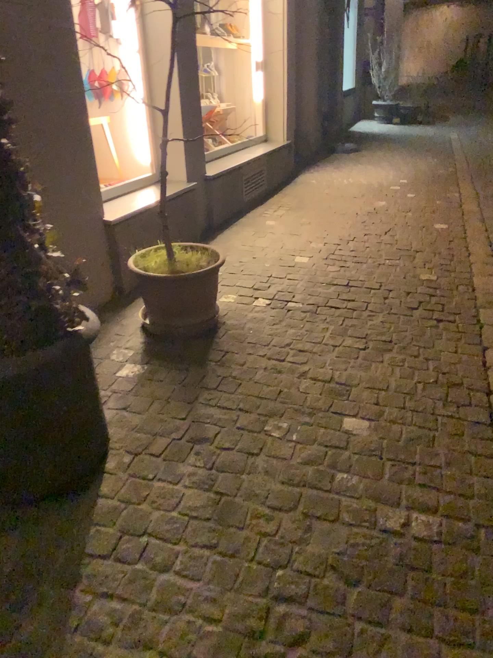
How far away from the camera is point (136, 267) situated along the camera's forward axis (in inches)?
104

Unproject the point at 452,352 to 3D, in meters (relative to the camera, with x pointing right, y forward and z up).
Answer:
(0.98, 2.58, -0.14)

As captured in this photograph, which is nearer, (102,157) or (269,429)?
(269,429)

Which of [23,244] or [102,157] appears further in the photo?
[102,157]

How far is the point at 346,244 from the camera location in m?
4.00

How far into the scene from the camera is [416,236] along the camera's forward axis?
13.5ft

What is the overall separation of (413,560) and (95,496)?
1008 mm

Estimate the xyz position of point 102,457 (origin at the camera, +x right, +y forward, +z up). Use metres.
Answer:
(-0.50, 1.91, -0.48)

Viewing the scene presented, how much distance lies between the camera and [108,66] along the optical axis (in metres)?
2.30

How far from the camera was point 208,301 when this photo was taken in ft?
9.01

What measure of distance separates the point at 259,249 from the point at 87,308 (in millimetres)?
1683

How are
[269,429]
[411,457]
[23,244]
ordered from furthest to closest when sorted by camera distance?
1. [269,429]
2. [411,457]
3. [23,244]

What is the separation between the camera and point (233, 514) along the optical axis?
1.70 meters

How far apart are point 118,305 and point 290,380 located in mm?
1195

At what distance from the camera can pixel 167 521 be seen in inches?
66.2

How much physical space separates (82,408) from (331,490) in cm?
86

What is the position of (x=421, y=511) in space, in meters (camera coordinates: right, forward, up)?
(0.55, 1.70, -0.59)

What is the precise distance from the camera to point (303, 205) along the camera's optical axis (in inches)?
193

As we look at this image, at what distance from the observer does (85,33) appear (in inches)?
85.8

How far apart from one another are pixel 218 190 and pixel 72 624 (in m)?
3.54

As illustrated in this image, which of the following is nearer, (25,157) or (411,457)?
(411,457)

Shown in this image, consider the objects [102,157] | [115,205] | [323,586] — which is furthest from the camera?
[115,205]

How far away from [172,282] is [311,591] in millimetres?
1519
